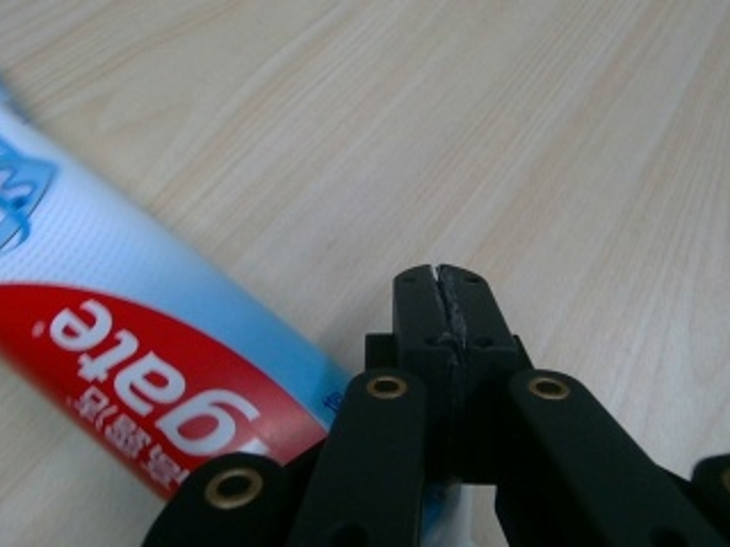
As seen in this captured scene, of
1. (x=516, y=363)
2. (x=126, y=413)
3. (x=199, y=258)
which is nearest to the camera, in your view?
(x=516, y=363)

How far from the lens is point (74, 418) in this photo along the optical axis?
4.38 inches

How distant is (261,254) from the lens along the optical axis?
0.14m

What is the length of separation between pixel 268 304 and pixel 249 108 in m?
0.07

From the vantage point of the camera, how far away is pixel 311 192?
147mm

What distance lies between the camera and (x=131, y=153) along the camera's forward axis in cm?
15.1

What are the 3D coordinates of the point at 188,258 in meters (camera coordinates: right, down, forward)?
(-0.043, -0.004, 0.122)

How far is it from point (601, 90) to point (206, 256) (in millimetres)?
145

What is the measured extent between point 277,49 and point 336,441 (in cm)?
15.1

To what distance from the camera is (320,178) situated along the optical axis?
5.89 inches

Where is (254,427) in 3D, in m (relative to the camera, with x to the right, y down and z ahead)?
(-0.019, 0.026, 0.085)

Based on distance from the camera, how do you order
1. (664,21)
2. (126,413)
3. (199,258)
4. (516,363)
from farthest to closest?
(664,21)
(199,258)
(126,413)
(516,363)

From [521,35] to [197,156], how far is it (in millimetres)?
125

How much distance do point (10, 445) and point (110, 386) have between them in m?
0.03

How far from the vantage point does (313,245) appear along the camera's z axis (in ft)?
0.46

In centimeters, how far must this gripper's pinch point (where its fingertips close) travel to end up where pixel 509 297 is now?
3.3

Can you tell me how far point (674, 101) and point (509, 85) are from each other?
60 millimetres

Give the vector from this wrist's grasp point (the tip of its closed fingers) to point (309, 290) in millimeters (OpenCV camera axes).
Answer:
(-31, -3, 21)

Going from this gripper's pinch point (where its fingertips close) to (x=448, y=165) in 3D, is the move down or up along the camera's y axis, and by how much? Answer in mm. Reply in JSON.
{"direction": "up", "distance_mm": 41}

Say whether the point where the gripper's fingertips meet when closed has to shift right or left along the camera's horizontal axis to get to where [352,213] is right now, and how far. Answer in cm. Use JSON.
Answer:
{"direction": "left", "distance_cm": 1.9}

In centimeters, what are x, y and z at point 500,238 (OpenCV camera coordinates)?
(4.0, -1.0, 14.3)

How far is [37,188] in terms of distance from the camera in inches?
4.91

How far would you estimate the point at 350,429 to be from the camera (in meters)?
0.06

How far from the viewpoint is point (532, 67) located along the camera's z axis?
175 millimetres

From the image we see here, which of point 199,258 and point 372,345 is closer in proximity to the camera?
point 372,345

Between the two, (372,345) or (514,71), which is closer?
(372,345)

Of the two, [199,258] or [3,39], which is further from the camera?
[3,39]
